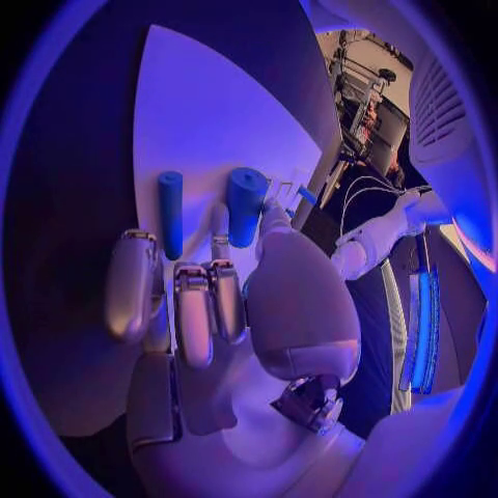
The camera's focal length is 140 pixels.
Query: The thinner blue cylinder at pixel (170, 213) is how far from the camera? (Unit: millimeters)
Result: 73
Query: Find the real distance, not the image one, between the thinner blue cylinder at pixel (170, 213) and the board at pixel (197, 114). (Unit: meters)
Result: 0.05
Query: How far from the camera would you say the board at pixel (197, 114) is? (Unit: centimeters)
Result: 7
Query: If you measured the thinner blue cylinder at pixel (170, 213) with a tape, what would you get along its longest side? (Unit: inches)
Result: 2
